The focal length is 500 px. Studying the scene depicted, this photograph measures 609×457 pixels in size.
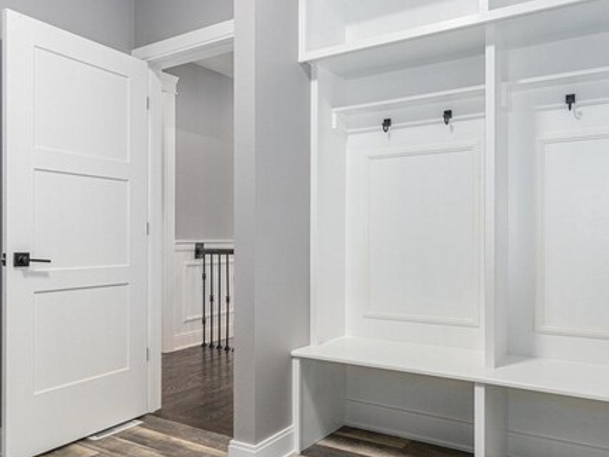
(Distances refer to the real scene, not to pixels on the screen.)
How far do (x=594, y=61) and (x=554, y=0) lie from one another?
0.40 metres

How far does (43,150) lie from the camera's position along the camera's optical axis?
2.62m

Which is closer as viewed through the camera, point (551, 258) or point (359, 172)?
point (551, 258)

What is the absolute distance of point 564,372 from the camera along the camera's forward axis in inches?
79.7

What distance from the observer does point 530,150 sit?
2282mm

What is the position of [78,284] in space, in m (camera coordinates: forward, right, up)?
(2.77, -1.17, -0.29)

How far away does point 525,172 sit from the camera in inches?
90.4

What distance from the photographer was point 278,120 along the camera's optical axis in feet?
8.15

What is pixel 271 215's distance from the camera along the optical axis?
2442 millimetres

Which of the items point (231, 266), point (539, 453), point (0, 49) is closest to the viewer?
point (539, 453)

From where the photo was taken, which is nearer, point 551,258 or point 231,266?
point 551,258

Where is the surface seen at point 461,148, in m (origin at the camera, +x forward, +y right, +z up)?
(2.50, 0.81, 0.41)

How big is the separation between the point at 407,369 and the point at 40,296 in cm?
181

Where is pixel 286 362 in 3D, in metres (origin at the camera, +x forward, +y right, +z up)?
(2.54, -0.08, -0.67)

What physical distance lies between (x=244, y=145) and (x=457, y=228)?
44.9 inches

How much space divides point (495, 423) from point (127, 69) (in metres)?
2.74

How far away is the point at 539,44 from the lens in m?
2.26

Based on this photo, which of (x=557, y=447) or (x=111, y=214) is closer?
(x=557, y=447)

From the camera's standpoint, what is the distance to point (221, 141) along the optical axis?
5.63 meters

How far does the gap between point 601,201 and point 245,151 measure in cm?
164

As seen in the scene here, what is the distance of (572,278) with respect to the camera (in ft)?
7.19

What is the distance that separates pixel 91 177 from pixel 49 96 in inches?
17.7

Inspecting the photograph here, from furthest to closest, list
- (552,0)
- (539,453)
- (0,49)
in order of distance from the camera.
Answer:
(0,49)
(539,453)
(552,0)
